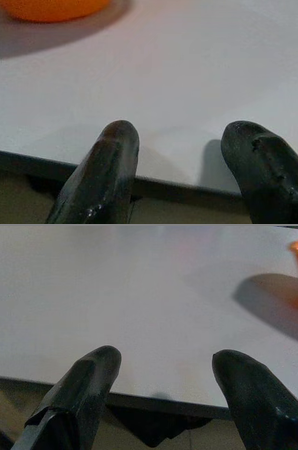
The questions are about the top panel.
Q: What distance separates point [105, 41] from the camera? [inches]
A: ~7 in
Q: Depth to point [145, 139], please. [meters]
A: ~0.11 m
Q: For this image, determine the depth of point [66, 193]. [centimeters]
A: ~6 cm
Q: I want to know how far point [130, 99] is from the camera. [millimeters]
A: ~134 mm
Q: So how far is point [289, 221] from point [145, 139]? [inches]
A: ~3 in
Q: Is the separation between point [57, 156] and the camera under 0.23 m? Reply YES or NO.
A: YES
